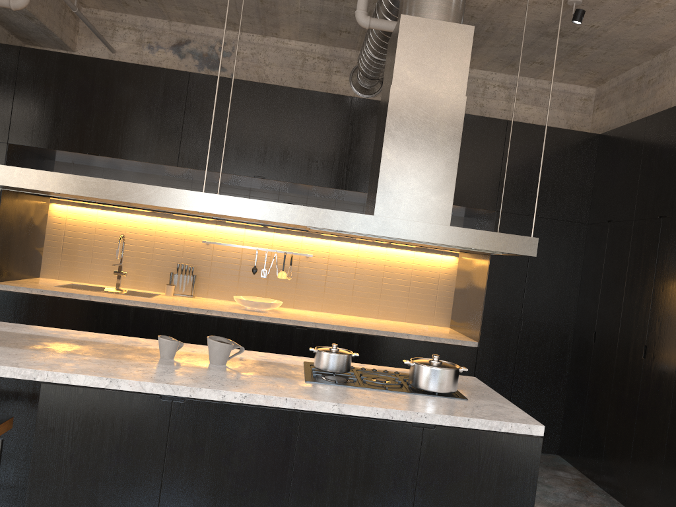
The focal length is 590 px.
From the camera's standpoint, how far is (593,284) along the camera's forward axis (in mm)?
5233

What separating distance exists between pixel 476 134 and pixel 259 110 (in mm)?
1987

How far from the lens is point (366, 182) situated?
17.4 ft

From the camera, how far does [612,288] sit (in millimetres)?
4904

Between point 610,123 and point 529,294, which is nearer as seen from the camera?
point 529,294

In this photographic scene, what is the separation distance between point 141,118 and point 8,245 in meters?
1.70

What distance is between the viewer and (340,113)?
528 cm

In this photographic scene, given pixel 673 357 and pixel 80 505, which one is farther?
pixel 673 357

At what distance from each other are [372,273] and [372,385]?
3.39 m

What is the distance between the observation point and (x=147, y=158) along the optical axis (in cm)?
515

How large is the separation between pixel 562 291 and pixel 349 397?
3458 mm

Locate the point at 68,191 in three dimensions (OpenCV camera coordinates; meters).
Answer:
(-1.22, -0.28, 2.65)

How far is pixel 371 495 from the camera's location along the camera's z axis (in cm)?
255

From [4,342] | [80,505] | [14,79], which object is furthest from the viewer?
[14,79]

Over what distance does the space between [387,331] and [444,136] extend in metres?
2.81

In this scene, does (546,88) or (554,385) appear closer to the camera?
(554,385)

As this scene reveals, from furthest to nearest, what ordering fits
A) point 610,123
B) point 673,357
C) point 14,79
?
point 610,123 > point 14,79 > point 673,357

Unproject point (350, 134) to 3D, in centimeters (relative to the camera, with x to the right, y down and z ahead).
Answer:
(12, -108, 529)

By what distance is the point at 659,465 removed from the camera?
404cm

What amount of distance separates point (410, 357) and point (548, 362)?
1.30 m

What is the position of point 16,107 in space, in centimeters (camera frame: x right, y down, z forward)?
(-278, -126, 506)

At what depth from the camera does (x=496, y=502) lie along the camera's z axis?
259cm

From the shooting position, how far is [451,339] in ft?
17.7
